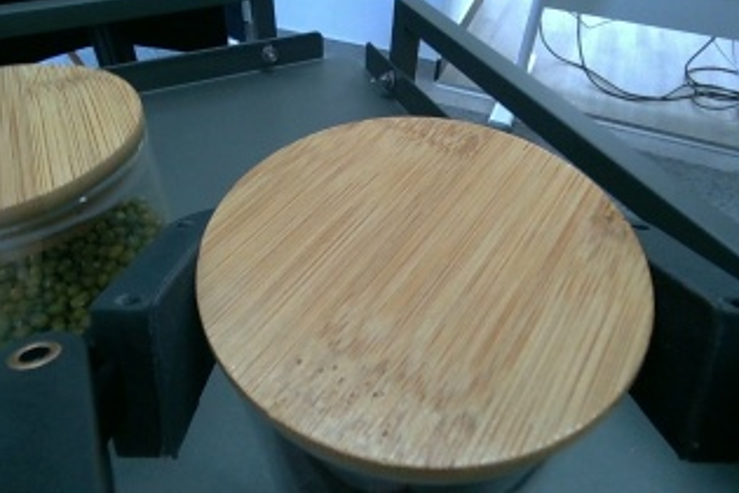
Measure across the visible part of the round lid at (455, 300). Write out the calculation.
Actual span ≈ 6.2 cm
Endpoints: (198, 300), (653, 300)
Span in pixels = 653 - 198 = 455 px
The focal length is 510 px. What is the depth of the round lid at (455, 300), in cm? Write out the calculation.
Depth = focal length · actual span / span in pixels = 510 · 6.2 / 455 = 6.9 cm
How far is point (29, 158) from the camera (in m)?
0.109
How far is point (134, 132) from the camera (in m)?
0.119
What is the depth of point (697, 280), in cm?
7.2
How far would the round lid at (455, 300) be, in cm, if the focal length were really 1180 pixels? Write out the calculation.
Depth = focal length · actual span / span in pixels = 1180 · 6.2 / 455 = 16.1 cm
